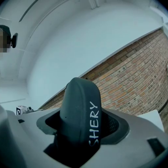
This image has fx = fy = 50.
Of pixel column 57, row 106 and pixel column 66, row 95, the one sitting further away is pixel column 57, row 106.
In this image, the depth of pixel column 107, row 96 is roughly 67.1 cm.
Measured in 3D, the distance from pixel column 107, row 96 to pixel column 45, row 48 is 180.6 cm.
From the look of it, pixel column 75, row 56 is 65.9 cm from the camera.
